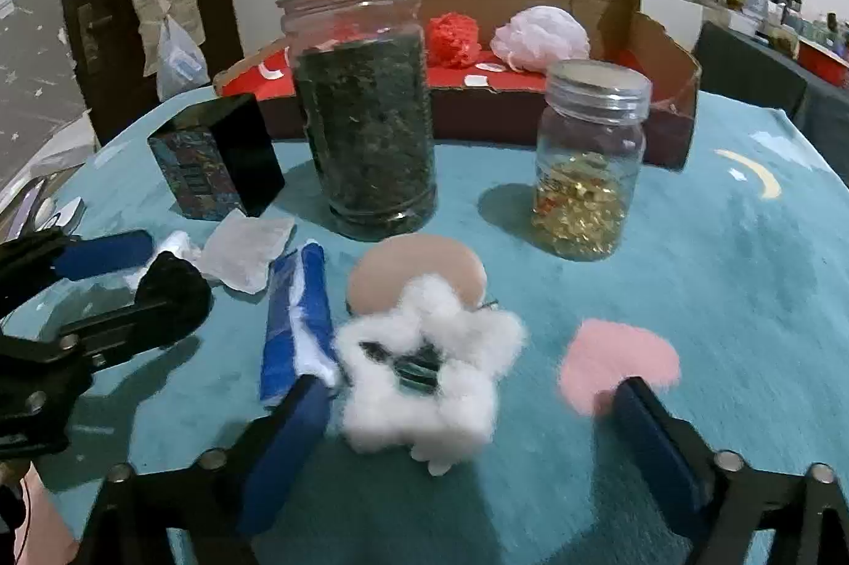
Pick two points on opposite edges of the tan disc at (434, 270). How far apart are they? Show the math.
Actual size: about 5.4 cm
Endpoints: (348, 276), (484, 268)
Apparent size = sqrt((484 - 348)^2 + (276 - 268)^2) = 136 px
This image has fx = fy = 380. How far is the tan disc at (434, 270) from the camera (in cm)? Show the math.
Depth = focal length * actual size / apparent size = 380 * 5.4 / 136 = 15.1 cm
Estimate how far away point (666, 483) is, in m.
0.071
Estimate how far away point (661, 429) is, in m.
0.080
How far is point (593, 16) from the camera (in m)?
0.344
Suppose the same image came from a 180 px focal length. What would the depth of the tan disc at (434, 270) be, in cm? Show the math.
Depth = focal length * actual size / apparent size = 180 * 5.4 / 136 = 7.1 cm
